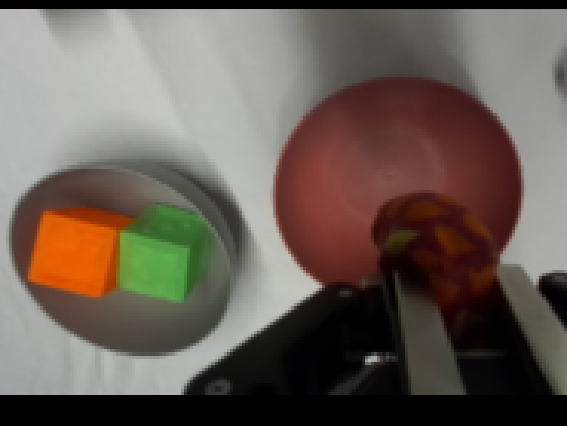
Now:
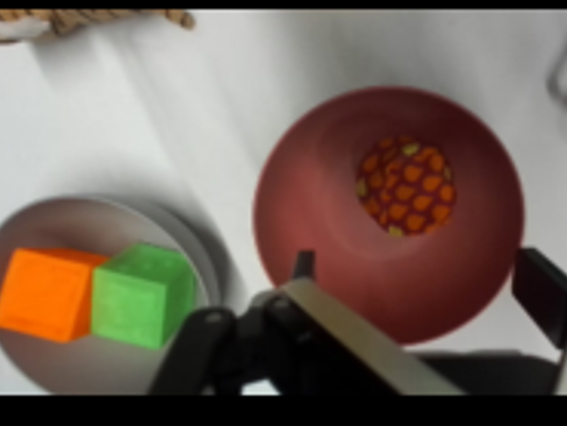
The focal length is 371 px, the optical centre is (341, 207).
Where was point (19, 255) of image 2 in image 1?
[47, 218]
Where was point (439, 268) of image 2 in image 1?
hidden
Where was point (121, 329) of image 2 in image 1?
[147, 284]
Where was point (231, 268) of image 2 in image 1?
[244, 229]
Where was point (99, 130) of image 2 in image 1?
[112, 93]
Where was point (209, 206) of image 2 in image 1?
[224, 172]
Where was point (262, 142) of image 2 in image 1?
[276, 112]
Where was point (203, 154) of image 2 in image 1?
[218, 122]
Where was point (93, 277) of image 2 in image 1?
[119, 239]
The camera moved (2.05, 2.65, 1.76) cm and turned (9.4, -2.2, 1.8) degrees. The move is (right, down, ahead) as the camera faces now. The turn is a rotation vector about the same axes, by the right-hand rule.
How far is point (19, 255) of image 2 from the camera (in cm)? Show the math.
Match in image 1: (47, 218)
Lens distortion: small
Corrected for the turn = (47, 218) rotated by (-9.4, 2.2, -1.8) degrees = (65, 288)
Parallax in x = 65 - 19 = 46 px
Pixels from centre = 65 - 341 = -276 px
Depth = (focal length × move right - pixels from centre × move ahead) / parallax = (371 × 2.05 - (-276) × 1.76) / 46 = (760.55 - (-485.76)) / 46 = 1246.31 / 46 = 27.1 cm
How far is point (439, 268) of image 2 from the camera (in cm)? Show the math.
Match in image 1: hidden, so can't triangulate
Depth ≈ 29.0 cm
